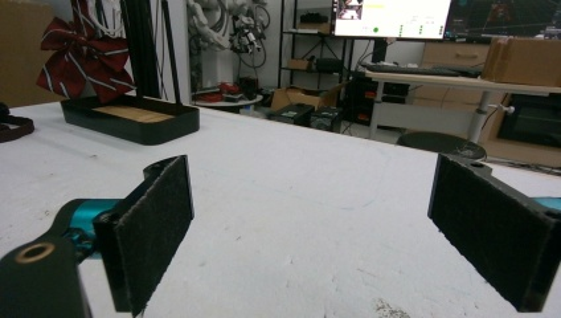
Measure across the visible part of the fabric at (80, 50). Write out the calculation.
Real span: about 12.9 cm
Edge pixels: (41, 46), (128, 55)
Span in pixels = sqrt((128 - 41)^2 + (55 - 46)^2) = 87 px
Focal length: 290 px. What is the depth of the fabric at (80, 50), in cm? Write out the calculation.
Distance = focal length * real span / span in pixels = 290 * 12.9 / 87 = 43.0 cm
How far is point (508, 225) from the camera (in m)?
0.07
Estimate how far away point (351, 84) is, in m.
2.70
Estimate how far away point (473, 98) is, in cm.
206.2
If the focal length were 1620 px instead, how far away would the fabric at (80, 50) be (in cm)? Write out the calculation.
Distance = focal length * real span / span in pixels = 1620 * 12.9 / 87 = 240.2 cm
